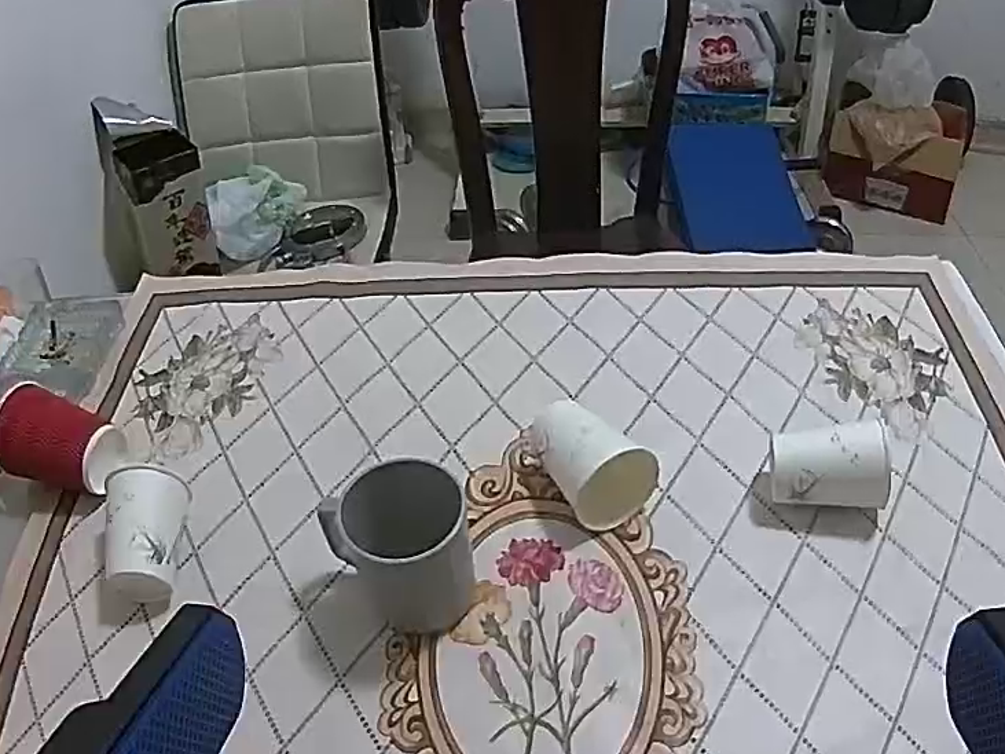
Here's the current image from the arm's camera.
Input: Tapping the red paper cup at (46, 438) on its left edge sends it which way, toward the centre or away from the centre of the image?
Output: Toward the centre
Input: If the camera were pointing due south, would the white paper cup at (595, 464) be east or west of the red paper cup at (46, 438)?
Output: West
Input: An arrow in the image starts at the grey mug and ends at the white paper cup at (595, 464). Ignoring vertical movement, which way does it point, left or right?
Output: Right
